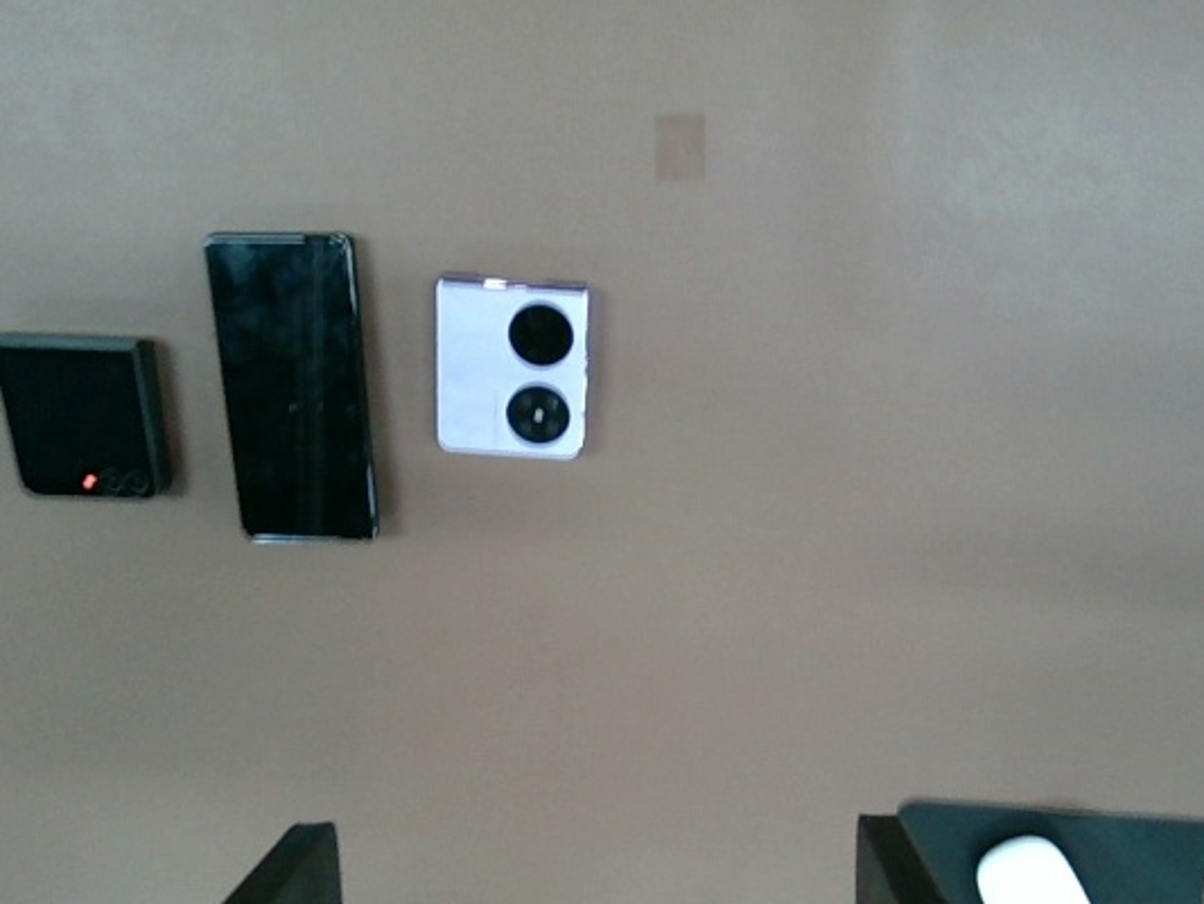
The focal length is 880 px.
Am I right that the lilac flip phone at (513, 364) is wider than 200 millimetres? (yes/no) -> No
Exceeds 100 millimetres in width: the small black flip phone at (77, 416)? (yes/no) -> No
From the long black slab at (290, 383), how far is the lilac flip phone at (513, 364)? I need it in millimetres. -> 115
